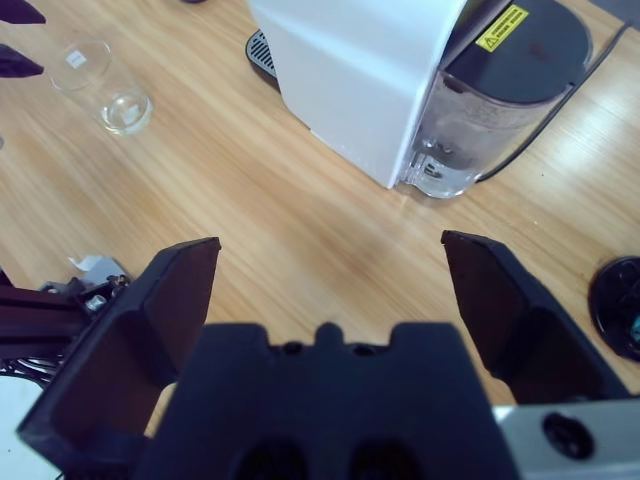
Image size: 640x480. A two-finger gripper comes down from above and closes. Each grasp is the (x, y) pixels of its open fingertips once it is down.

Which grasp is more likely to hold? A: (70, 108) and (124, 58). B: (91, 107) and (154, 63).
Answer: A

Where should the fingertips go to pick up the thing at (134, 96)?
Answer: [[70, 108], [128, 61]]

